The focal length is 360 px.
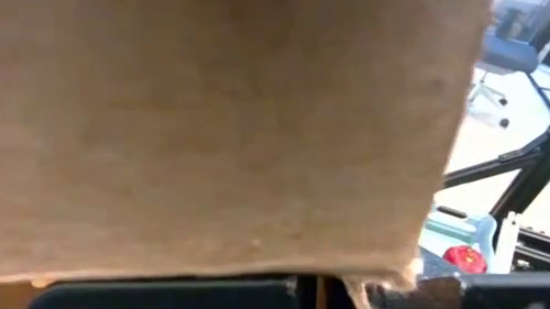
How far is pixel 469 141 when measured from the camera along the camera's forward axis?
2.553 meters

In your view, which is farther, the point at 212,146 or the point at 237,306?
the point at 212,146

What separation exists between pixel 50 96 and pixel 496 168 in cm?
67.8

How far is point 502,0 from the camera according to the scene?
2854 mm

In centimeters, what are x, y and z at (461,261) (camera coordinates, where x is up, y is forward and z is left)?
(-16.9, 55.9, -29.6)

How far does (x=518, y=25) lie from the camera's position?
2.863 m

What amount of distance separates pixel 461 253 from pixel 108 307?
63.7 cm

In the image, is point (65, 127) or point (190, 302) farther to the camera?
point (65, 127)

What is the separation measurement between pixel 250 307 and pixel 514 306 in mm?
27

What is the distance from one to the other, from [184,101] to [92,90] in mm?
14

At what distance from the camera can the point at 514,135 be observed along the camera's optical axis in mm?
2752

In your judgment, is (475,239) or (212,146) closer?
(212,146)

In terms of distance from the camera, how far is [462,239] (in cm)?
67.1

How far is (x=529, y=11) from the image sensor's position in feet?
9.162

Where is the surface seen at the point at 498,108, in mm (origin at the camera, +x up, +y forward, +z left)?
(406, 3035, -1967)

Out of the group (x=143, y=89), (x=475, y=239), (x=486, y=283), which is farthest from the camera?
(x=475, y=239)

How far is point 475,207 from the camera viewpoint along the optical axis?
2.310 feet

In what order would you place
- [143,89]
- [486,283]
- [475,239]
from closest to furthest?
[486,283], [143,89], [475,239]

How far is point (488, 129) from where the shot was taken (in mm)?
2737

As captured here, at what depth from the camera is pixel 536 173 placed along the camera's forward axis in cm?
57.6

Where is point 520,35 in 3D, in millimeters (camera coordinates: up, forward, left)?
(1004, 2886, -2080)
